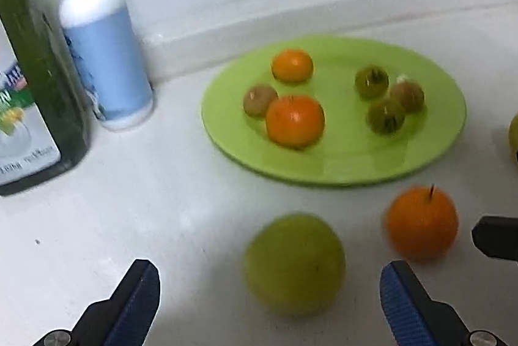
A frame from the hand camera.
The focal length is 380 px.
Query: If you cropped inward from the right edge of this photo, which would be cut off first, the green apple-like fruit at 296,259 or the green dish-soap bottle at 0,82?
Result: the green apple-like fruit
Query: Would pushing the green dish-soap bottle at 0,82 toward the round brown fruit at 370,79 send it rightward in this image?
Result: yes
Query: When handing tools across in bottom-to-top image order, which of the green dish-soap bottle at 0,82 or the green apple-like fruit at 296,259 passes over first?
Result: the green apple-like fruit
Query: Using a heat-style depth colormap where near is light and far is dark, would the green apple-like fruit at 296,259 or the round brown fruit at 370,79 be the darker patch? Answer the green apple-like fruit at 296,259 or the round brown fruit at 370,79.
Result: the round brown fruit
